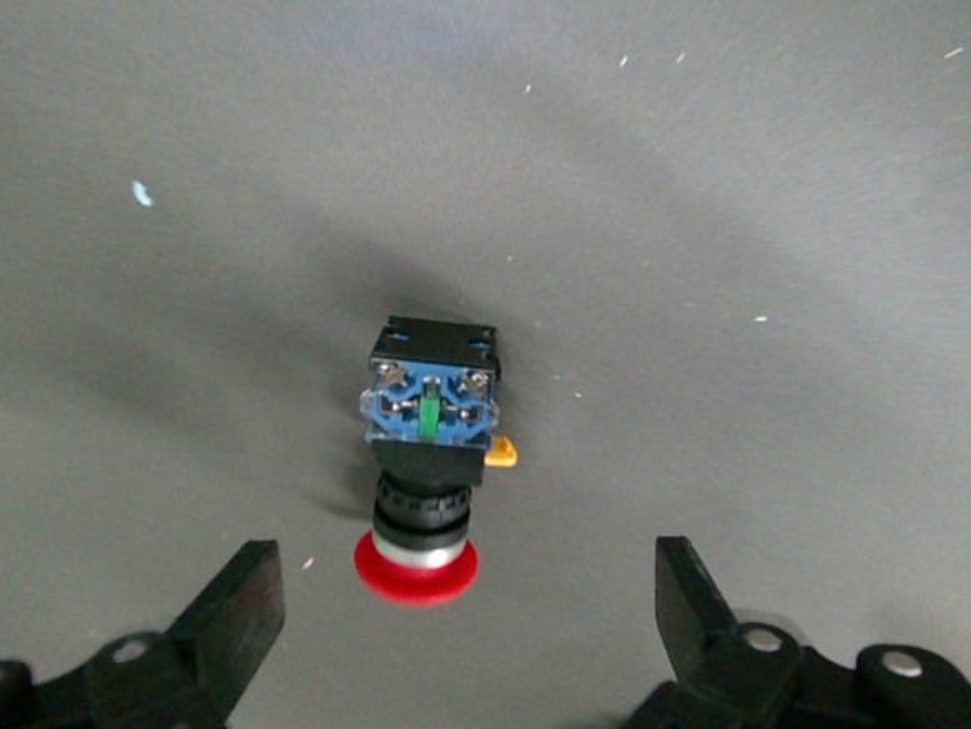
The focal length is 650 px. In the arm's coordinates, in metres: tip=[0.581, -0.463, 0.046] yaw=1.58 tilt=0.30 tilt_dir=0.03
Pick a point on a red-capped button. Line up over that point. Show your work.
Red-capped button: pixel (427, 454)
Where the gripper would land: (476, 503)
Gap right in the picture ≈ -0.012 m
Gap up in the picture ≈ 0.024 m
Picture right, in the arm's axes = (cos(yaw), sin(yaw)) = (cos(1.58), sin(1.58)) = (-0.009, 1.000)
Picture up, in the arm's axes = (-sin(yaw), cos(yaw)) = (-1.000, -0.009)
Move = gap right * picture right + gap up * picture up = -0.012 * (-0.009, 1.000) + 0.024 * (-1.000, -0.009) = (-0.024, -0.012) m
New position = tip + move = (0.581, -0.463) + (-0.024, -0.012) = (0.557, -0.475) m
Distance to move = sqrt((-0.024)^2 + (-0.012)^2) = 0.027 m
Lined up already (within 0.02 m)? 0.027 >= 0.02, so no
